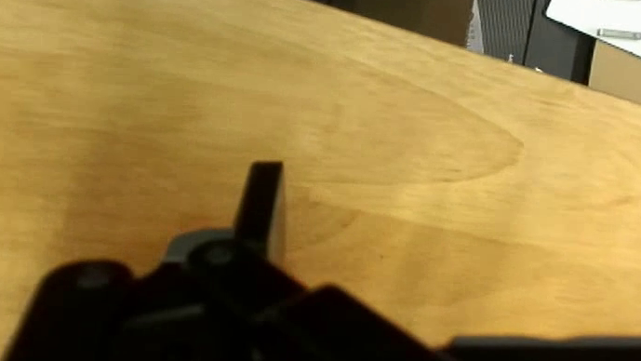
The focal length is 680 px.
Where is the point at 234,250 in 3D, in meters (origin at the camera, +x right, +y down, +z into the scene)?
(-0.014, 0.012, 0.116)

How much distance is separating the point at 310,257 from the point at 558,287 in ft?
0.367

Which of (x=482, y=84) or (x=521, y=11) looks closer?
(x=482, y=84)

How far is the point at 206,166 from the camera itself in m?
0.245

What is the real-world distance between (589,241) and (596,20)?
1318 mm

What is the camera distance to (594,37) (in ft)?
4.810

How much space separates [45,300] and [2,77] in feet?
0.481

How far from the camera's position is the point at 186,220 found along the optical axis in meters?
0.247

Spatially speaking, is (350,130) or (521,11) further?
(521,11)

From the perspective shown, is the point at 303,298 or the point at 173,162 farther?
the point at 173,162

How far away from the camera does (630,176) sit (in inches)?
11.52

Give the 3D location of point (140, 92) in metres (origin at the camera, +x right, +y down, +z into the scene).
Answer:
(-0.062, -0.030, 0.236)

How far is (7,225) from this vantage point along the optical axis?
0.232m

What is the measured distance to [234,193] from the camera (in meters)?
0.249

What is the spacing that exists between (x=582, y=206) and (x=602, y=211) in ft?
0.034

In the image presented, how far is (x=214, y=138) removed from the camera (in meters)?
0.244

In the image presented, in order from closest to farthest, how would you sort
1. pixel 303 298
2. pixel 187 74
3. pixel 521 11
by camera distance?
pixel 303 298, pixel 187 74, pixel 521 11

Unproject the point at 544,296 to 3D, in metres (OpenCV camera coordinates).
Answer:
(0.096, 0.049, 0.291)

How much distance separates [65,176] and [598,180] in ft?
0.696

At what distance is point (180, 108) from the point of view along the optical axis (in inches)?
9.44

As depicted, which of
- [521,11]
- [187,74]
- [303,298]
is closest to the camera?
[303,298]

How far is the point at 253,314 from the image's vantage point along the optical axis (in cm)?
9.7

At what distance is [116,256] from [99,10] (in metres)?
0.084
